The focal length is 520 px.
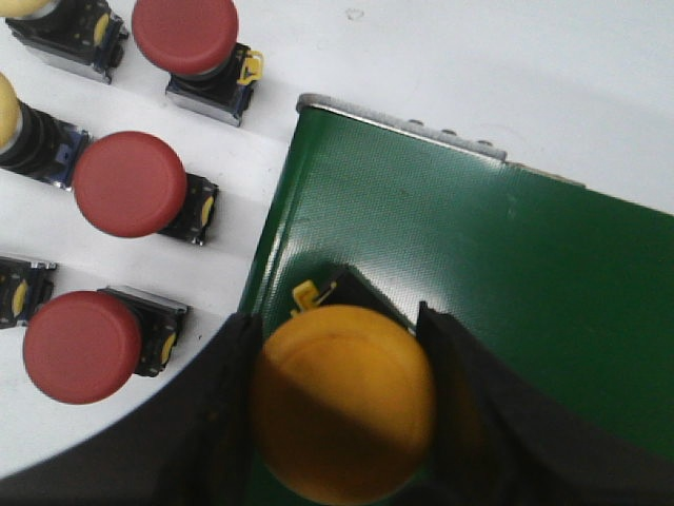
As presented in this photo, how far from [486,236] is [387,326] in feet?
0.31

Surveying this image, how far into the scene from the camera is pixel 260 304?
0.19 meters

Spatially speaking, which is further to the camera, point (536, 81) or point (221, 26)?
point (536, 81)

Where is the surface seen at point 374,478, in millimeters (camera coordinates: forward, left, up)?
(103, -7, -49)

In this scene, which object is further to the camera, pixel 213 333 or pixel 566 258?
pixel 213 333

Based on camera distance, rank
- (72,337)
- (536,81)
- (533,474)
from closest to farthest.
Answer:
(533,474)
(72,337)
(536,81)

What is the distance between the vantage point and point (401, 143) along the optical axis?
0.636 feet

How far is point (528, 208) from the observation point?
195 mm

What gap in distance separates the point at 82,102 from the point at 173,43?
97 millimetres

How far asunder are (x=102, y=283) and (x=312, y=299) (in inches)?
5.01

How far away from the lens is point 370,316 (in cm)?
11.4

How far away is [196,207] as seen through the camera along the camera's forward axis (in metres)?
0.22

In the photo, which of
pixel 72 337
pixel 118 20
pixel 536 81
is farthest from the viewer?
pixel 536 81

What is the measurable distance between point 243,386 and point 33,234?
0.20 metres

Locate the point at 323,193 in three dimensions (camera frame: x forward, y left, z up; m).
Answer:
(0.191, 0.005, 0.013)

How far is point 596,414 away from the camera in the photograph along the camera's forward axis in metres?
0.19

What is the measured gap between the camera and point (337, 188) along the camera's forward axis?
192 mm

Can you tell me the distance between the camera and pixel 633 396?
19.0 cm

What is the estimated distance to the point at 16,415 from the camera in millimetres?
245

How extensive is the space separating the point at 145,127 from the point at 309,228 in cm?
12.0

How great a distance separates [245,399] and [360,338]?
26 millimetres

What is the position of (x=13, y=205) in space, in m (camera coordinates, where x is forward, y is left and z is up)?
(0.252, 0.157, 0.012)

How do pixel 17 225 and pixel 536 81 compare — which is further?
pixel 536 81
